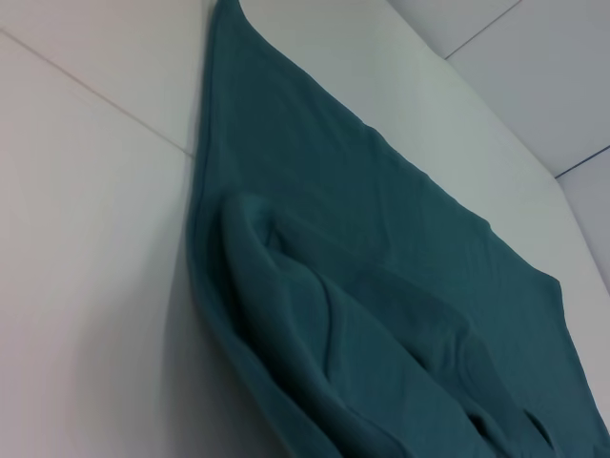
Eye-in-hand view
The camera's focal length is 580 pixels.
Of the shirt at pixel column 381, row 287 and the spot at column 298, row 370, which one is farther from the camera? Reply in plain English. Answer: Between the spot at column 298, row 370 and the shirt at pixel column 381, row 287, the object deeper in the scene is the shirt at pixel column 381, row 287.
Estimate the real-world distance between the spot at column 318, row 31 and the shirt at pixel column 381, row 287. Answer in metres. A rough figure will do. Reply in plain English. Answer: The straight-line distance between the spot at column 318, row 31 and the shirt at pixel column 381, row 287 is 0.30 m.
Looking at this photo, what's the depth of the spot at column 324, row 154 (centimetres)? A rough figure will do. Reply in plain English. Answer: From where the picture was taken, the spot at column 324, row 154 is about 45 cm away.
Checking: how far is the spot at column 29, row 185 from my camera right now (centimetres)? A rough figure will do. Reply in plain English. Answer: The range from the camera to the spot at column 29, row 185 is 24 cm.
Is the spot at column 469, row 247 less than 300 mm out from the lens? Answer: No
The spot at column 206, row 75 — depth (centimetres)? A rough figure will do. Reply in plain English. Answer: Relative to the camera, the spot at column 206, row 75 sits at a depth of 38 cm.
